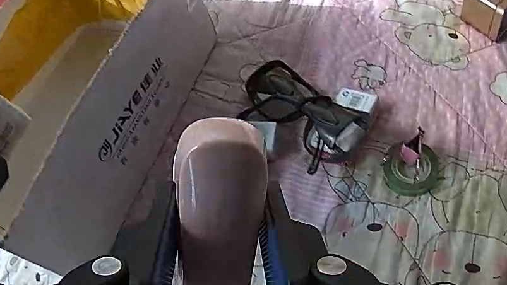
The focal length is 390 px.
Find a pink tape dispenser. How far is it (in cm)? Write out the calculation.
Location: (218, 207)
Edges: (178, 216), (265, 211)
Apparent span = √((265 − 178)² + (216 − 211)²) = 87 px
True span ≈ 2.3 cm
Depth = focal length × true span / apparent span = 390 × 2.3 / 87 = 10.3 cm
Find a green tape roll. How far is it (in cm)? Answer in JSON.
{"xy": [409, 169], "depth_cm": 28.4}
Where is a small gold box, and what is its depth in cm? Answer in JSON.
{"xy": [489, 4], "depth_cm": 31.9}
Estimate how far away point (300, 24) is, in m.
0.427
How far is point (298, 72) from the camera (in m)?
0.386
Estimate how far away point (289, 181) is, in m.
0.315
